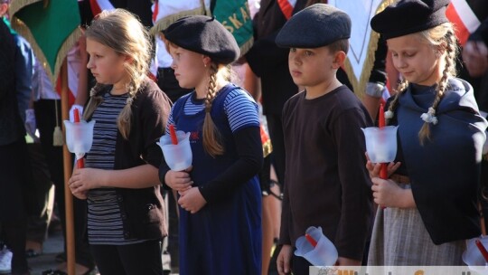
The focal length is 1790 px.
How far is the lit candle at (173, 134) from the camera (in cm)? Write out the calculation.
Edges: (171, 124), (175, 144)
True size ~ 9.0 cm
Apparent size = sqrt((175 - 171)**2 + (144 - 124)**2) = 20 px
Distance = focal length * true size / apparent size = 1790 * 9.0 / 20 = 805.5 cm
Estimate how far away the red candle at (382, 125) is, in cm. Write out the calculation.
Edges: (381, 99), (384, 179)
True size ~ 29.7 cm
Apparent size = sqrt((384 - 381)**2 + (179 - 99)**2) = 80 px
Distance = focal length * true size / apparent size = 1790 * 29.7 / 80 = 664.5 cm
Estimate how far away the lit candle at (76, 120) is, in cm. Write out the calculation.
Edges: (77, 107), (80, 168)
True size ~ 29.7 cm
Apparent size = sqrt((80 - 77)**2 + (168 - 107)**2) = 61 px
Distance = focal length * true size / apparent size = 1790 * 29.7 / 61 = 871.5 cm
